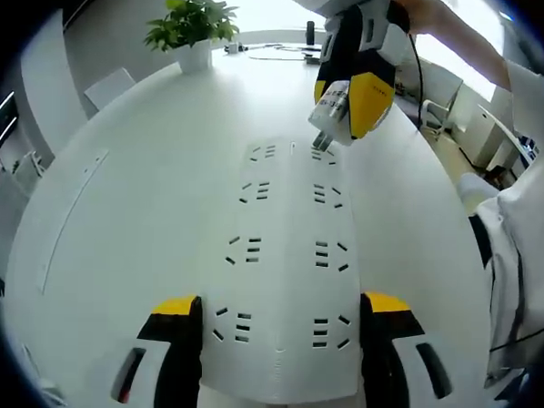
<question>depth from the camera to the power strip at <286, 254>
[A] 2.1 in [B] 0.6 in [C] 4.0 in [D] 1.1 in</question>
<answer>C</answer>
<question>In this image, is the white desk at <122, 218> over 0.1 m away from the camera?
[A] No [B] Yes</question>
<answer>B</answer>
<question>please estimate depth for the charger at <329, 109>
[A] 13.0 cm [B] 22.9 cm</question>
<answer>A</answer>
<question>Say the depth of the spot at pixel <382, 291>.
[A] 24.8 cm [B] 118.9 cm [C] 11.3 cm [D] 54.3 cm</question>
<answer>C</answer>
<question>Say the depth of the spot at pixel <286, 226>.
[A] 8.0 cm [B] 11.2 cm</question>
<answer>B</answer>
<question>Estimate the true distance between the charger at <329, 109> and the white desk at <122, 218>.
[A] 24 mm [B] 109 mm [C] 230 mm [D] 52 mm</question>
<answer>C</answer>
